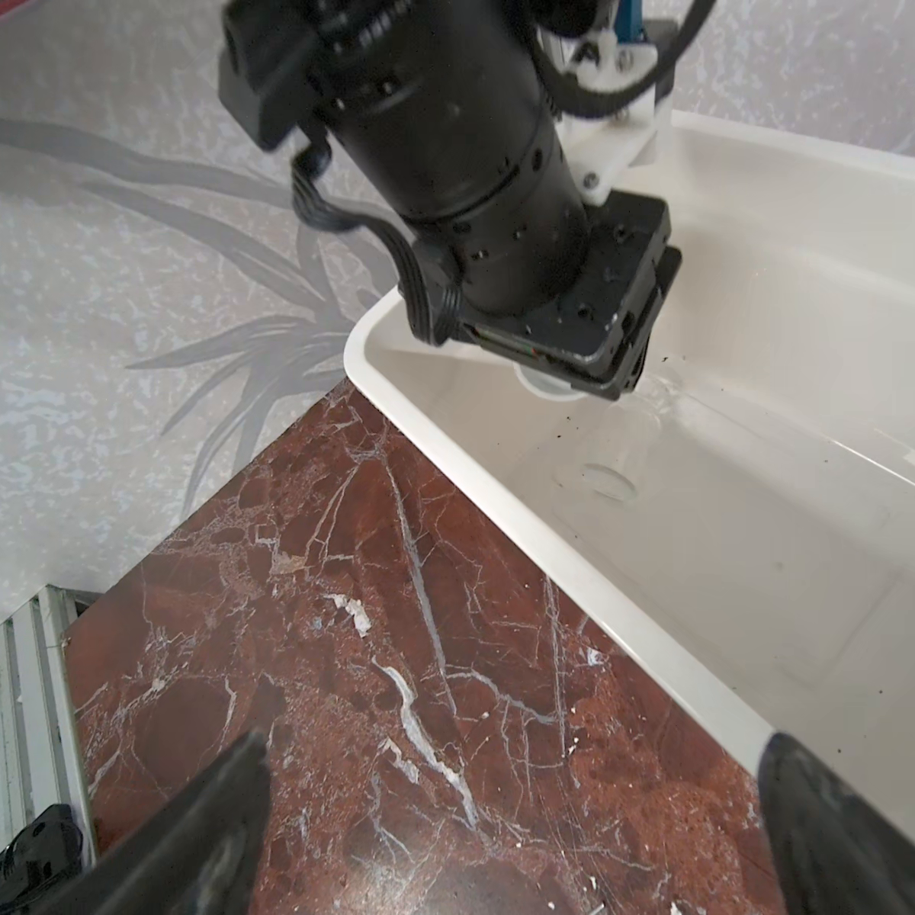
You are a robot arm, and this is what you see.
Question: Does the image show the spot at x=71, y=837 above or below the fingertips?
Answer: below

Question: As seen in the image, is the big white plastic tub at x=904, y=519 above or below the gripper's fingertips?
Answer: above

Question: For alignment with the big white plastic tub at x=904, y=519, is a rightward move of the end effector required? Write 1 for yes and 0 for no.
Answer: 1

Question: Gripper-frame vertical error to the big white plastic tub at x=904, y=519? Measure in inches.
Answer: 3 down

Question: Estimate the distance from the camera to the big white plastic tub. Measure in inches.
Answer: 12

